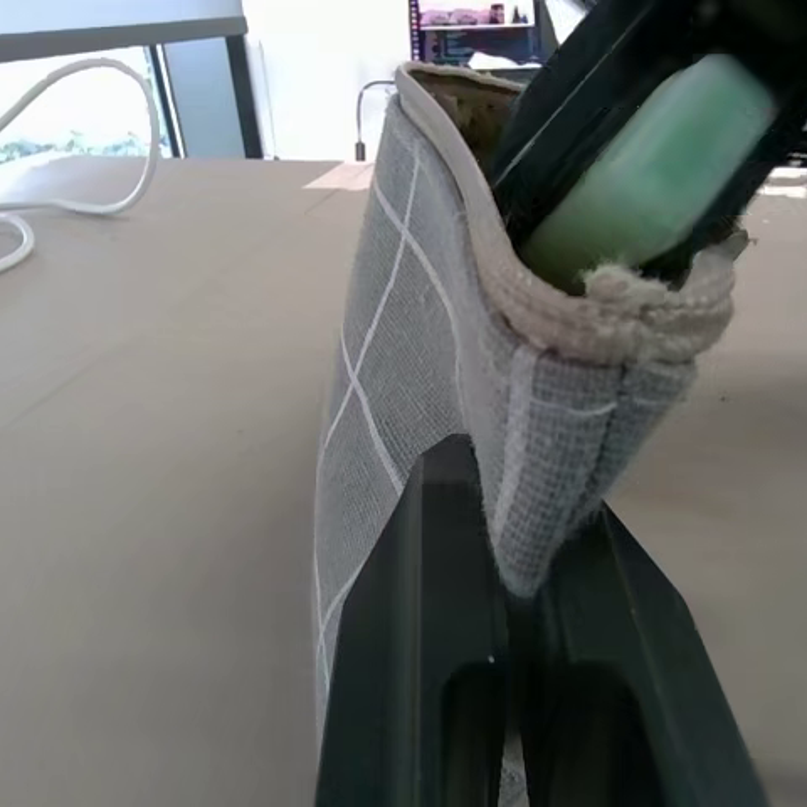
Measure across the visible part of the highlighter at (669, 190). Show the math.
Actual size ≈ 1.4 cm
Edge pixels: (611, 142), (701, 217)
Size in pixels = √((701 − 611)² + (217 − 142)²) = 117 px
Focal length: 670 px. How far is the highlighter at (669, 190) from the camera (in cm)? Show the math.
Distance from the camera = focal length × actual size / size in pixels = 670 × 1.4 / 117 = 8.0 cm
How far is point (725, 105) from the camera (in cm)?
7.5
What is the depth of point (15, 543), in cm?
19.6
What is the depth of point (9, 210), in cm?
51.4
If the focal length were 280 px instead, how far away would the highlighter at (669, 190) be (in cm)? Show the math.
Distance from the camera = focal length × actual size / size in pixels = 280 × 1.4 / 117 = 3.4 cm
